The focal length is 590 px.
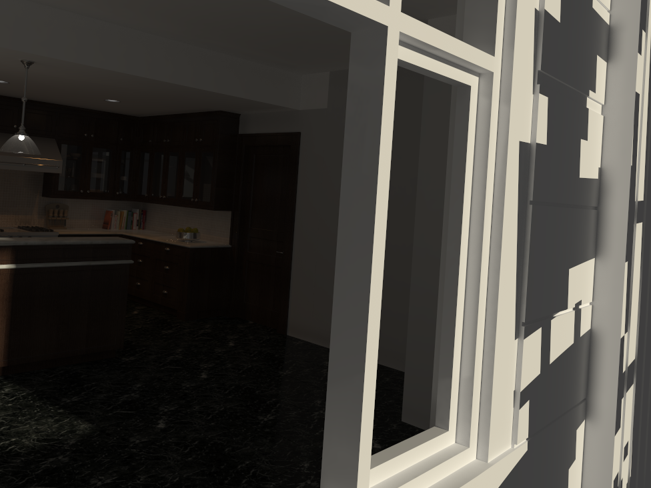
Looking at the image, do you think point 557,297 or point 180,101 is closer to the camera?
point 557,297

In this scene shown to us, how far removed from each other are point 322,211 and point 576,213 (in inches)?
145

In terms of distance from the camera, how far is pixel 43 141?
759 cm

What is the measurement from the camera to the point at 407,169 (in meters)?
5.68

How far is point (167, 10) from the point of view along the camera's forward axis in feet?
14.7

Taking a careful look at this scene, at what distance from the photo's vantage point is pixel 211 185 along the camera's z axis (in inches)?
290

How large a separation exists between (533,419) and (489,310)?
67cm

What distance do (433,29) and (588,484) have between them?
274 cm

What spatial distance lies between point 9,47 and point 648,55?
4.48m

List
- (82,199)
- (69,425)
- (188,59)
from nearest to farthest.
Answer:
1. (69,425)
2. (188,59)
3. (82,199)

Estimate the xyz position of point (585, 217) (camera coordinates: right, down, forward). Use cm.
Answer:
(140, -15, 316)

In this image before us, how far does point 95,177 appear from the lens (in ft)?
26.9

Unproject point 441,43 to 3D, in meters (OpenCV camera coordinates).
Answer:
(0.42, -0.72, 2.05)

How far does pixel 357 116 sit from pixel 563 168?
1404 millimetres

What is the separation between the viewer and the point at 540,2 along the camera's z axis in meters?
2.52

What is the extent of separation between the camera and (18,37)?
4451mm

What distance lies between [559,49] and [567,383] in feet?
5.53

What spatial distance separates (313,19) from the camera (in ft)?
14.6

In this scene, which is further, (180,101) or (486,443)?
(180,101)

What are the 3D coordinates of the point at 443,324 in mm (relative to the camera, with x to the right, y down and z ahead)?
(490, 330, 2484)

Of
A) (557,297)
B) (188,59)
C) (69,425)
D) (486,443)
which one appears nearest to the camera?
(486,443)

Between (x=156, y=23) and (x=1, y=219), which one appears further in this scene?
(x=1, y=219)

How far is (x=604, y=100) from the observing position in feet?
10.7
